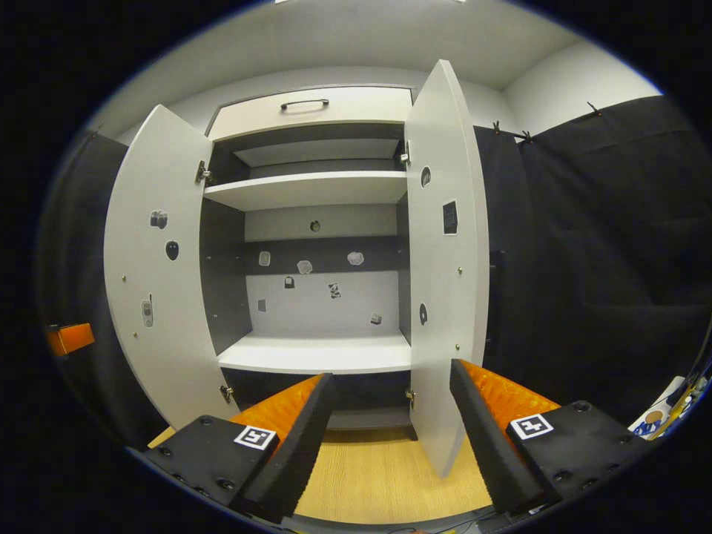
> distance from pixel (524, 285) to the shoe cabinet at (314, 245) (cm)?
Approximately 85.9 centimetres.
> distance from pixel (472, 164) to pixel (564, 199) (cm)?
Approximately 89.8 centimetres.
> distance from pixel (233, 205) to pixel (407, 170) (cm)?
Approximately 44.6 centimetres.
> distance from pixel (511, 144) to pixel (579, 271) (cm)?
Approximately 73.1 centimetres.
> Please tell me the depth of pixel (579, 271) as seen from the camera. (Unit: cm)
Approximately 60.4 centimetres.
> Okay, pixel (233, 205) versus the shoe cabinet at (314, 245): which one's closer to the camera?
Pixel (233, 205).
> From the camera, how far is pixel (524, 285) (cm)?
Approximately 81.7 centimetres.
